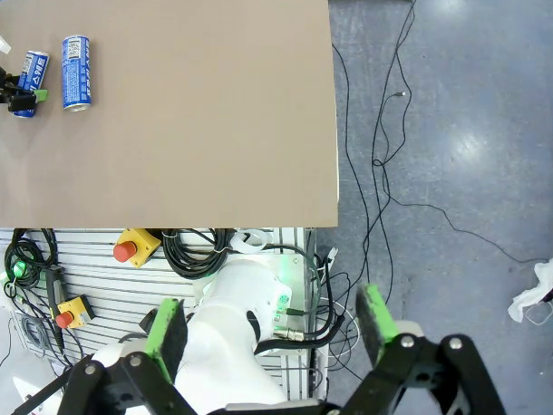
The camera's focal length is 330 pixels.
### Tell me which of the floor at pixel x=439, y=123 and the brown table at pixel x=212, y=105 is more distant from the lens.
[1] the floor
[2] the brown table
[1]

### Depth reading at the spot at pixel x=34, y=265?
[1] 28.7 inches
[2] 11.0 inches
[3] 46.5 inches
[4] 17.8 inches
[1]

### Estimate the real-world distance between the spot at pixel x=467, y=80 and the brown table at pixel x=212, y=105.
[1] 10.5 inches
[2] 17.4 inches
[3] 28.8 inches
[4] 47.7 inches
[4]

### How far back from the lens is the spot at pixel x=457, y=22?
[1] 183.9 inches
[2] 376.5 inches
[3] 43.9 inches
[4] 89.8 inches
[3]

### which is nearer, the spot at pixel x=484, y=125 or the spot at pixel x=40, y=13
[1] the spot at pixel x=484, y=125
[2] the spot at pixel x=40, y=13
[2]

